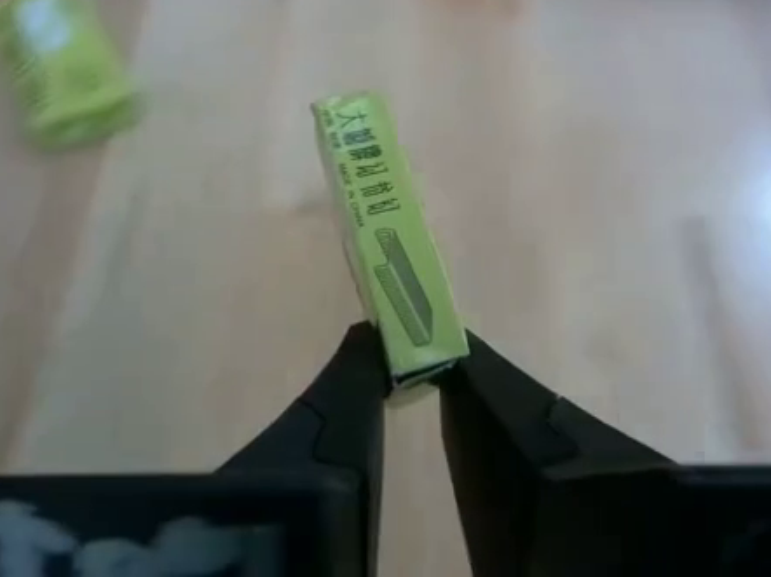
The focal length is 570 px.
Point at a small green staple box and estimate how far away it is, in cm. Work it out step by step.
Pixel: (49, 42)
Opposite edges: (12, 86), (110, 43)
Size in the image = sqrt((110 - 12)**2 + (86 - 43)**2) = 107 px
Physical size ~ 2.9 cm
Distance from the camera = focal length * physical size / size in the image = 570 * 2.9 / 107 = 15.4 cm
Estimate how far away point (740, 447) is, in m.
0.150
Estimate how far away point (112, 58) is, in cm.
16.1
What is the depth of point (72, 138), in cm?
15.9
